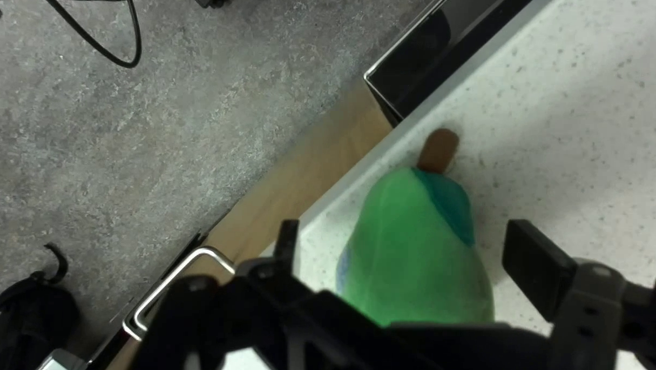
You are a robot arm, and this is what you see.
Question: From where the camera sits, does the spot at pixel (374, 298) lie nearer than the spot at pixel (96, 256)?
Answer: yep

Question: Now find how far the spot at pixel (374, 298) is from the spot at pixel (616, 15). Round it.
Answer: 0.14 m

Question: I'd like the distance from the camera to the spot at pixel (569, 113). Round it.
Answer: 0.17 m

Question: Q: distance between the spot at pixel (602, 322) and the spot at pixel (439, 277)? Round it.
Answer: 0.05 m

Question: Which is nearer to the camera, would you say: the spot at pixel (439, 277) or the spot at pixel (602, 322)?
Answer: the spot at pixel (602, 322)

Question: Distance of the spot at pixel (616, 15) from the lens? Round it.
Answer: 0.16 m

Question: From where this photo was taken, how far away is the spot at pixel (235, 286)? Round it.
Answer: 0.12 m

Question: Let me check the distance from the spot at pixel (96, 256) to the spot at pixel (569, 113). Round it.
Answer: 1.38 m

